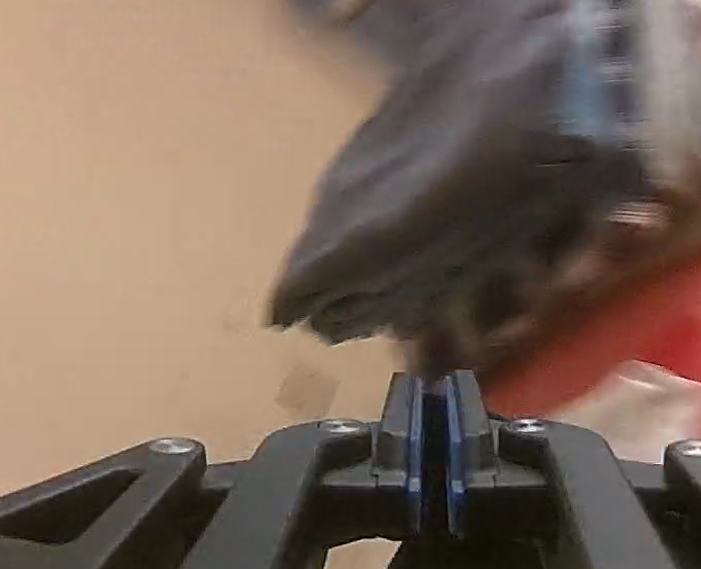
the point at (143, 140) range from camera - 1120 mm
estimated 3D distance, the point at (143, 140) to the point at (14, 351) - 376 mm
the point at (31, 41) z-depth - 1040 mm
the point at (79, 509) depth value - 81 mm
